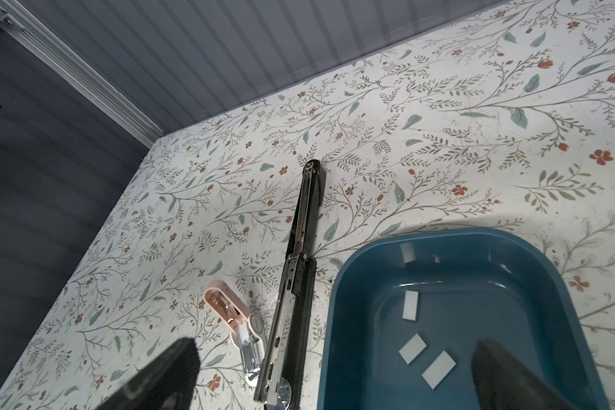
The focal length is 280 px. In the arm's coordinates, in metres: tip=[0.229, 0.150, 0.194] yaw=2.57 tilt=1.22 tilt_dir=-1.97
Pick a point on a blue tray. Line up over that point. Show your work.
Blue tray: at (491, 289)
Spot straight below the gripper: (433, 409)
Offset right in the picture: about 0.069 m
Offset up in the picture: about 0.075 m
Picture right, in the arm's axes = (cos(yaw), sin(yaw)) = (cos(2.57), sin(2.57)) = (-0.841, 0.541)
Picture up, in the arm's axes = (-sin(yaw), cos(yaw)) = (-0.541, -0.841)
Move = offset right * picture right + offset up * picture up = 0.069 * (-0.841, 0.541) + 0.075 * (-0.541, -0.841) = (-0.099, -0.026) m
Goal = tip + move = (0.229, 0.150) + (-0.099, -0.026) = (0.130, 0.124) m
Length of the move = sqrt((-0.099)^2 + (-0.026)^2) = 0.102 m
Lined up already (within 0.02 m)? 0.102 >= 0.02, so no
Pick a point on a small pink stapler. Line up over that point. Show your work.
Small pink stapler: at (246, 326)
Spot straight below the gripper: (433, 409)
Offset right in the picture: about -0.185 m
Offset up in the picture: about 0.079 m
Picture right, in the arm's axes = (cos(yaw), sin(yaw)) = (cos(2.57), sin(2.57)) = (-0.841, 0.541)
Picture up, in the arm's axes = (-sin(yaw), cos(yaw)) = (-0.541, -0.841)
Move = offset right * picture right + offset up * picture up = -0.185 * (-0.841, 0.541) + 0.079 * (-0.541, -0.841) = (0.113, -0.167) m
Goal = tip + move = (0.229, 0.150) + (0.113, -0.167) = (0.342, -0.017) m
Length of the move = sqrt(0.113^2 + (-0.167)^2) = 0.202 m
Lined up already (within 0.02 m)? 0.202 >= 0.02, so no
